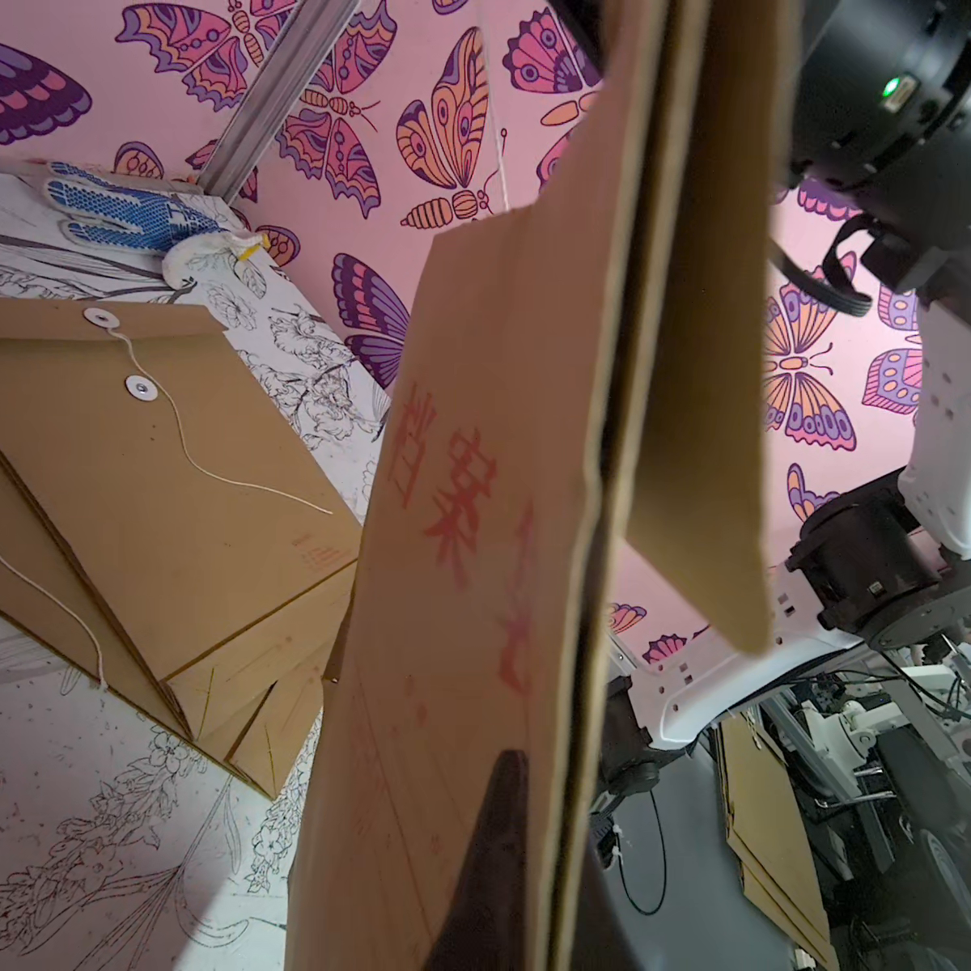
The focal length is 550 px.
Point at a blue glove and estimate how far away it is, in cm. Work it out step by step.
Position in the image: (136, 220)
Edge pixels: (120, 247), (137, 190)
Span in the image = √((137 − 120)² + (247 − 190)²) = 59 px
True span ≈ 6.3 cm
Distance = focal length × true span ÷ span in the image = 550 × 6.3 ÷ 59 = 58.7 cm
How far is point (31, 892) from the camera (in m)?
0.263
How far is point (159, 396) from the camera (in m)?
0.472
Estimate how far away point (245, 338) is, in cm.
60.6
